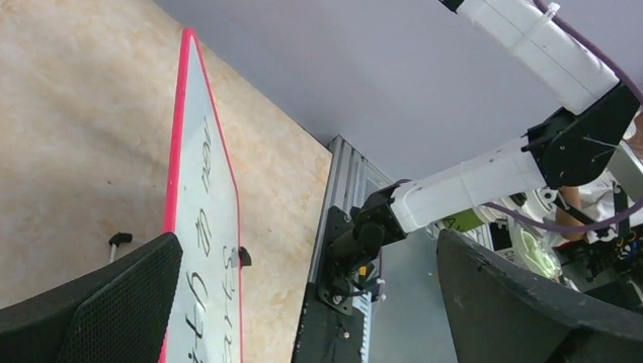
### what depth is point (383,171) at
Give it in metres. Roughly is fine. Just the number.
1.00

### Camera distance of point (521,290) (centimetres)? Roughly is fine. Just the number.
9

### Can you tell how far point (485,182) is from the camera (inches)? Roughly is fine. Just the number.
22

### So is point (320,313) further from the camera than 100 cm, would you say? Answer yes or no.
No.

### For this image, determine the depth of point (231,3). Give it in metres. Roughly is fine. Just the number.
0.79

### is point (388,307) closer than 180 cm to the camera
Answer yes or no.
Yes.

